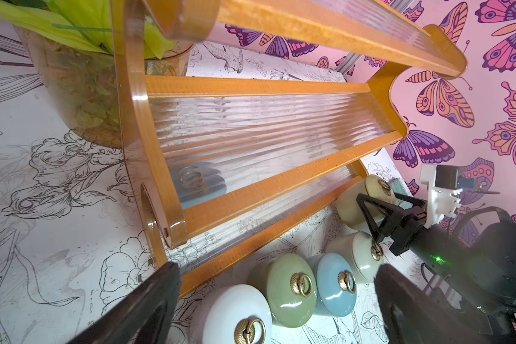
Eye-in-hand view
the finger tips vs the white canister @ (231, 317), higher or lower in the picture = higher
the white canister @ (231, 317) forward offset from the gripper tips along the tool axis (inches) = 2.1
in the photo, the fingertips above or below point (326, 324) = above
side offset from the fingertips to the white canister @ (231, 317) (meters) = left: 0.048
